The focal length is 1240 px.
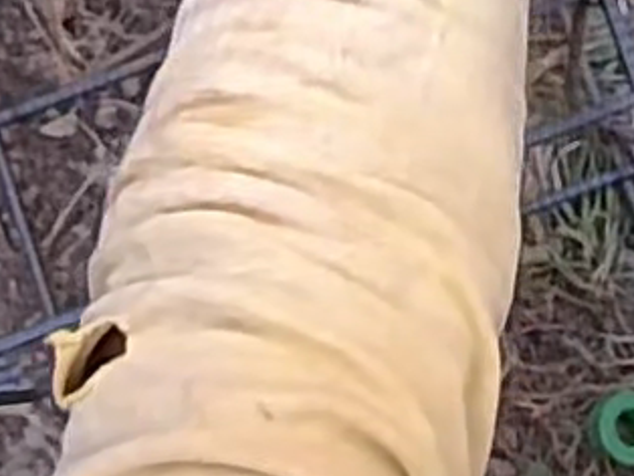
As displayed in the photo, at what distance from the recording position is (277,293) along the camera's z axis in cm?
26.1

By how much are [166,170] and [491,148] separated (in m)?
0.078

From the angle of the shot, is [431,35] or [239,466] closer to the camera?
[239,466]

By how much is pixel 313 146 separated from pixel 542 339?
0.536 metres

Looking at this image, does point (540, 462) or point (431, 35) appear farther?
point (540, 462)

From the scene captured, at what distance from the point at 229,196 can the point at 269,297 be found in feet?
0.094

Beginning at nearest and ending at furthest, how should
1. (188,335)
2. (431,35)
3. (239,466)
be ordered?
1. (239,466)
2. (188,335)
3. (431,35)

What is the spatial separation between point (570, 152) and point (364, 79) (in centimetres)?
52.4

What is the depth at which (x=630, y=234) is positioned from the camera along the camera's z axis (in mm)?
768

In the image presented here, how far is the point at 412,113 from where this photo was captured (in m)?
0.293

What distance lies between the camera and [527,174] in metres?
0.800

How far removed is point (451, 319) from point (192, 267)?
0.190 feet

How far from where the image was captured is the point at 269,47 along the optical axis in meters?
0.290

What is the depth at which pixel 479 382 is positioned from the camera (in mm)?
284

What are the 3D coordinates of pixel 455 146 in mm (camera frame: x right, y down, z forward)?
(33, -22, 296)

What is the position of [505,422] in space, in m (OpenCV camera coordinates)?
(0.118, 0.115, 0.765)

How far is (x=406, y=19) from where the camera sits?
29.7cm

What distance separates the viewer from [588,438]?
75.3 centimetres

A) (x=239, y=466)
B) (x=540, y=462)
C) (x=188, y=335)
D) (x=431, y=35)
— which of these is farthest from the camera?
(x=540, y=462)

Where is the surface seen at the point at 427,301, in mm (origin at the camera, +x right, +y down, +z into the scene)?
(25, 14, 280)

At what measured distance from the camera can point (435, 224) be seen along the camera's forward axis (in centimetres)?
28.3

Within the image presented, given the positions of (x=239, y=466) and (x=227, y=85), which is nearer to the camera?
(x=239, y=466)

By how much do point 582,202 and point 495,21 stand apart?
48.2 centimetres
